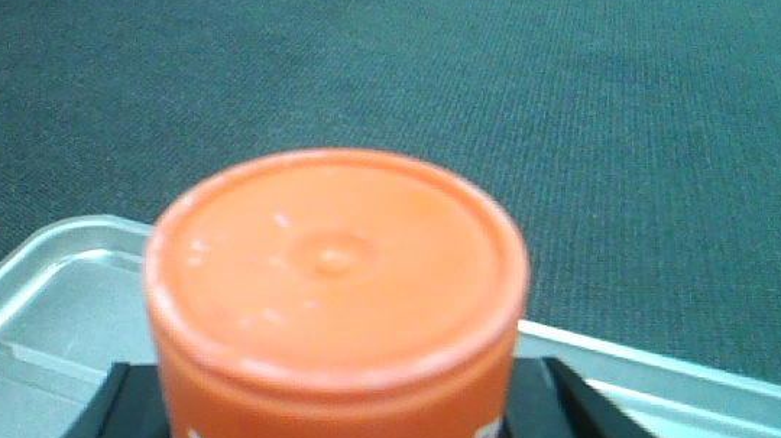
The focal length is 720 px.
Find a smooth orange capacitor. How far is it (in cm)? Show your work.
Location: (337, 289)
Endpoints: (159, 367), (509, 367)
Span in pixels = 509 − 159 = 350 px
Real span ≈ 3.6 cm
Depth = focal length × real span / span in pixels = 720 × 3.6 / 350 = 7.4 cm
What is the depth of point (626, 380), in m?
0.165
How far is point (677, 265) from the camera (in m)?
0.207
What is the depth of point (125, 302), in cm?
18.0
